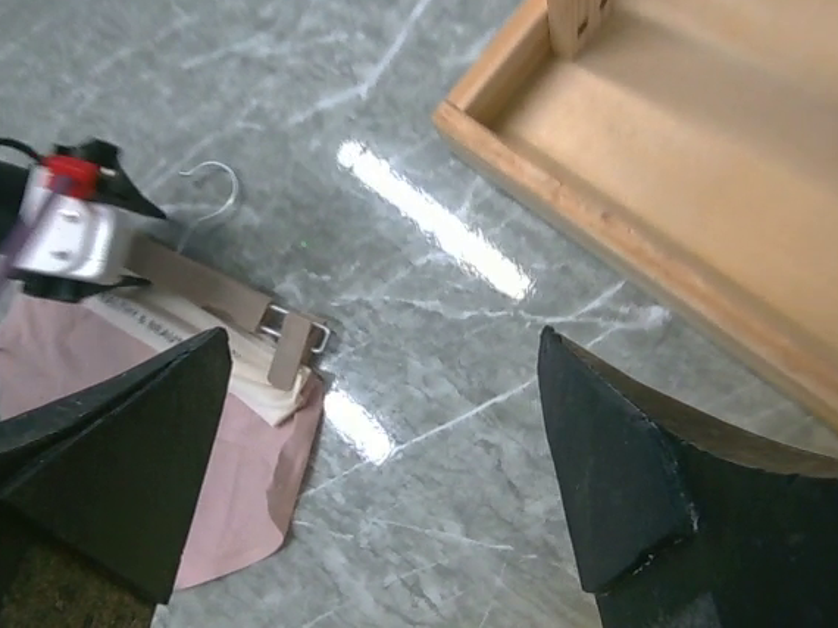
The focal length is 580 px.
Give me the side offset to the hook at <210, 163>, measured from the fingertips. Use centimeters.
15.4 cm left.
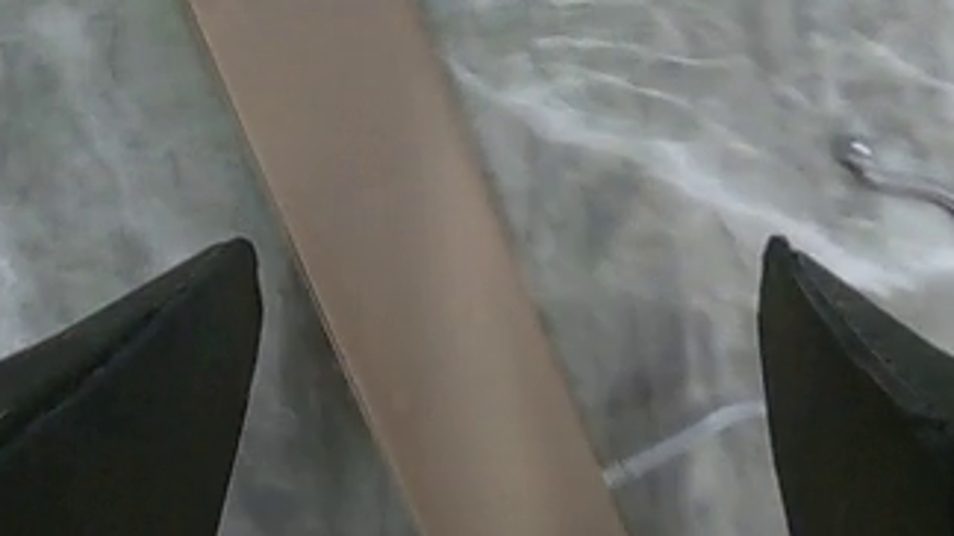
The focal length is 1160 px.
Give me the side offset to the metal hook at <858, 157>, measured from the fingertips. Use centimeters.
5.7 cm right.
